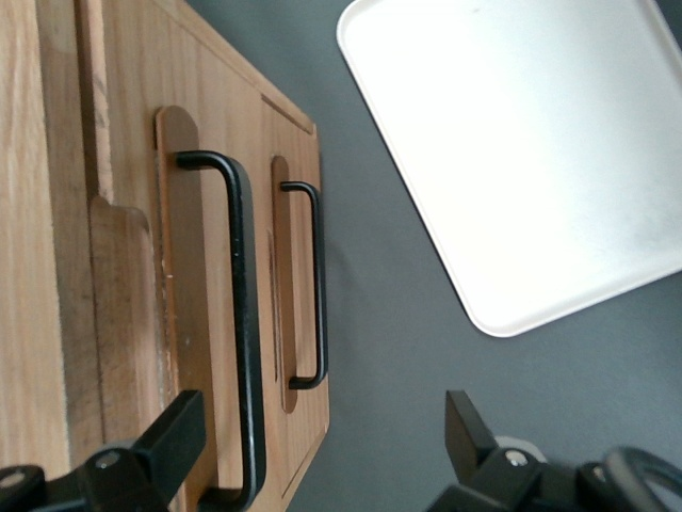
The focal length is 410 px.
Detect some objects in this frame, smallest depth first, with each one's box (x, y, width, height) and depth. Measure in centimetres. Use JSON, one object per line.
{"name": "wooden cabinet", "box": [0, 0, 329, 511], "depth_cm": 15.7}
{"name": "white tray", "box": [338, 0, 344, 337], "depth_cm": 40.0}

